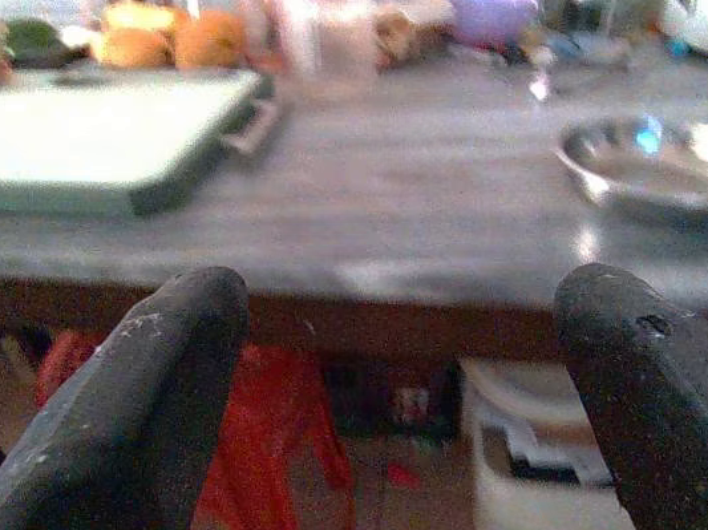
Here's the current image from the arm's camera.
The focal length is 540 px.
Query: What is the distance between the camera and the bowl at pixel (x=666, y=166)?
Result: 36.8 cm
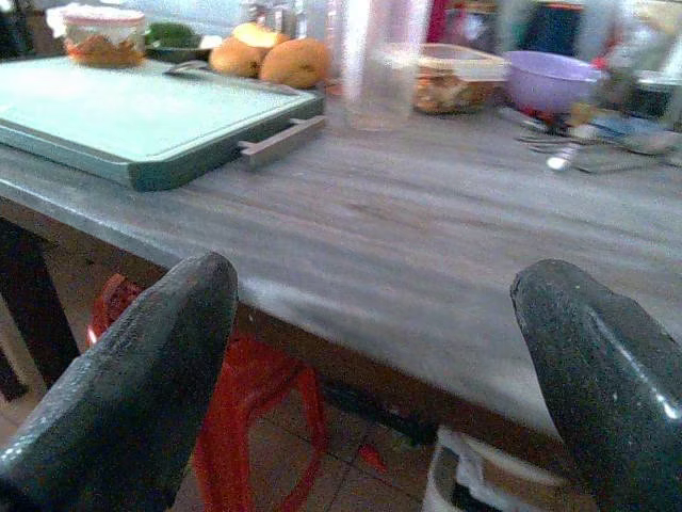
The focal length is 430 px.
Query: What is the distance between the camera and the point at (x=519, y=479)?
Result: 60.9 cm
